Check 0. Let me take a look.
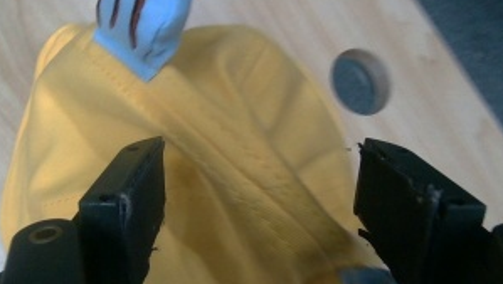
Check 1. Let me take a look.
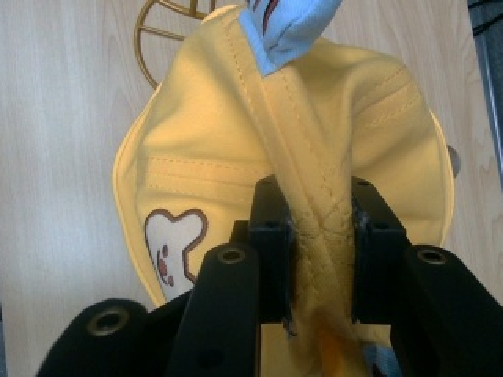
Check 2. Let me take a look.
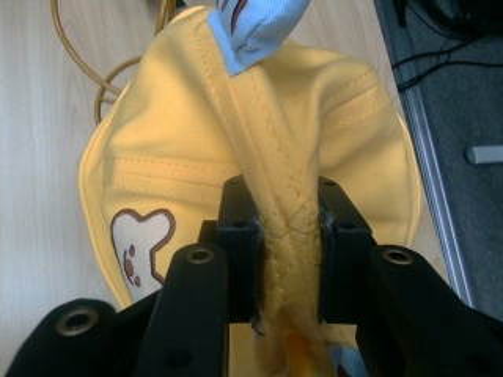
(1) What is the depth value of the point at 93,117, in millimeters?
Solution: 406 millimetres
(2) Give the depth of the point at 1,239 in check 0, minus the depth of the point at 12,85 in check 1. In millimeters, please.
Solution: -180 millimetres
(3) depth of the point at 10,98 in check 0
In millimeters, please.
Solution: 189 millimetres
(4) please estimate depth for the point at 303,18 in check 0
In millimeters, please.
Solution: 256 millimetres
